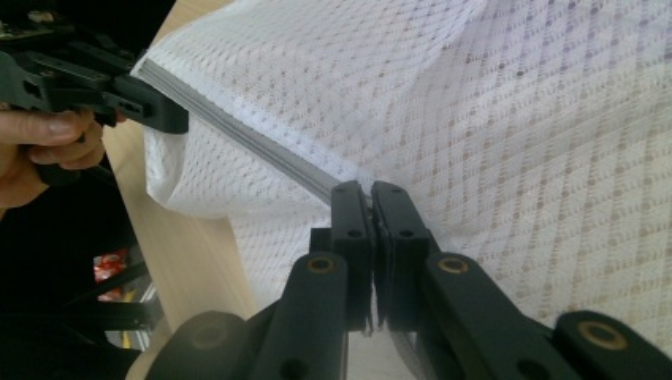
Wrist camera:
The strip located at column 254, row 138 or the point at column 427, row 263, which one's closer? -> The point at column 427, row 263
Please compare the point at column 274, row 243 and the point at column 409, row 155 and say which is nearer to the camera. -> The point at column 409, row 155
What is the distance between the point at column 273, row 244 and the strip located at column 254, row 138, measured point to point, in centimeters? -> 6.0 cm
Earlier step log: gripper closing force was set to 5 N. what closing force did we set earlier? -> It was set to 5 N.
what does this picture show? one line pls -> Two black gripper devices, one of them hand-held, are at a white mesh cloth item lying over a light wood surface.
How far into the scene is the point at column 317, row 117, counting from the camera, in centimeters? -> 14.3 cm
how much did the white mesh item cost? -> Can't tell the price from a photo.
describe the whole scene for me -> A black gripper is in the foreground, over white mesh fabric with a grey zipper running along it. At the left, a hand is holding another black gripper-like device at the far end of the zipper. Part of a light wood surface shows underneath, with a dark area beyond it.
